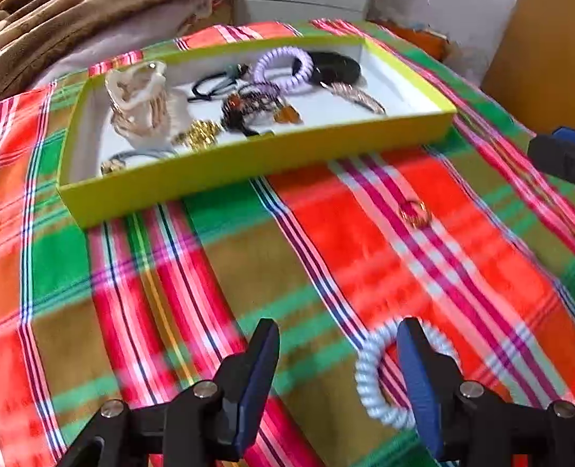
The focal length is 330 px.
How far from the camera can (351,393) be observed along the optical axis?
0.423ft

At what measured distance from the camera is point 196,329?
144 millimetres

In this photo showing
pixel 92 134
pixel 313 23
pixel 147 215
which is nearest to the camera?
pixel 147 215

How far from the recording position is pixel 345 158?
21.6 cm

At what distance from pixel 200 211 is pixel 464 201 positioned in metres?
0.17

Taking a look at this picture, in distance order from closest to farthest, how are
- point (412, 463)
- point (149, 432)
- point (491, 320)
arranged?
point (149, 432)
point (412, 463)
point (491, 320)

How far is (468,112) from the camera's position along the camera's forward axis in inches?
10.93

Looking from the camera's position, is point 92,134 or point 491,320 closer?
point 491,320

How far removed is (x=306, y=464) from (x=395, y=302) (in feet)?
0.30

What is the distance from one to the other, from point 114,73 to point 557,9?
124.5 centimetres

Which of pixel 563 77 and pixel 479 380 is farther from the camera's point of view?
pixel 563 77

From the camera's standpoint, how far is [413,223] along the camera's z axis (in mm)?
188

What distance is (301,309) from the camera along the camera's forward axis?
15.3 centimetres

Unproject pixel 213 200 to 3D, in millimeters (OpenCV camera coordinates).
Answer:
(-44, -19, 189)

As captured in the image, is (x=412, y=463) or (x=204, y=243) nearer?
(x=412, y=463)

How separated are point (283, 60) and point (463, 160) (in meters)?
0.18

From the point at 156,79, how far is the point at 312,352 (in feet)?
0.65

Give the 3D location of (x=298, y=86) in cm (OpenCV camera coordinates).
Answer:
(0.6, -12.3, 25.3)

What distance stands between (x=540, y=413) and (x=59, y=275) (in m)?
0.22

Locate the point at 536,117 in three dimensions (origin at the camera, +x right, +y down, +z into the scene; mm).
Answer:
(810, -404, 799)

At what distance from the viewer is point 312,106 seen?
250mm

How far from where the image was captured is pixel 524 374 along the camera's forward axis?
0.424ft

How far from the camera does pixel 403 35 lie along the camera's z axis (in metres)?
0.96
